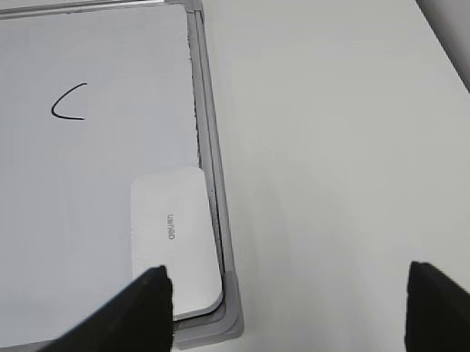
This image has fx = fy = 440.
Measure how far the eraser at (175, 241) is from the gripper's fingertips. About 10.0 inches straight-line.
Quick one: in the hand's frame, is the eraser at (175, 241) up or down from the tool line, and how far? It's 4.1 inches down.
